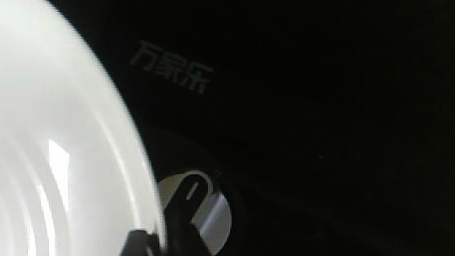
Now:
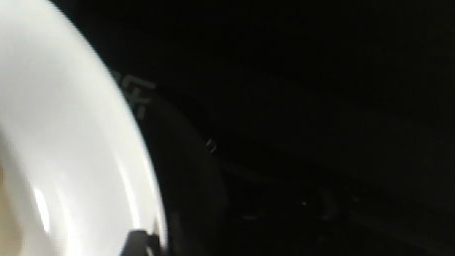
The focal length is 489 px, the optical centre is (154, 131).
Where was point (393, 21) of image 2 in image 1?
[391, 32]
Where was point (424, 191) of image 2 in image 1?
[407, 155]
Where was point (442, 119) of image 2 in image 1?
[423, 103]
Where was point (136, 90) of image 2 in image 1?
[198, 72]
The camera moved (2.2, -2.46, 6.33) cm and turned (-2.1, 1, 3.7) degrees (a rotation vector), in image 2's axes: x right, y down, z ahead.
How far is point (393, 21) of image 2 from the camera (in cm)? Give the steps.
Same point in image 1: (391, 32)
Lens distortion: small
Corrected for the turn = (391, 32) rotated by (2.1, -1, -3.7) degrees = (375, -1)
Shift in y = -1 − 21 = -22 px
Pixels from centre = -1 − 131 = -132 px
Depth = (focal length × move down − pixels from centre × move ahead) / shift = (489 × (-2.46) − (-132) × 6.33) / (-22) = (-1202.94 − (-835.56)) / (-22) = -367.38 / (-22) = 16.7 cm
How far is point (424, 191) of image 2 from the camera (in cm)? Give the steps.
Same point in image 1: (407, 155)
Lens distortion: small
Corrected for the turn = (407, 155) rotated by (2.1, -1, -3.7) degrees = (397, 121)
Shift in y = 121 − 191 = -70 px
Pixels from centre = 121 − 131 = -10 px
Depth = (focal length × move down − pixels from centre × move ahead) / shift = (489 × (-2.46) − (-10) × 6.33) / (-70) = (-1202.94 − (-63.3)) / (-70) = -1139.64 / (-70) = 16.3 cm
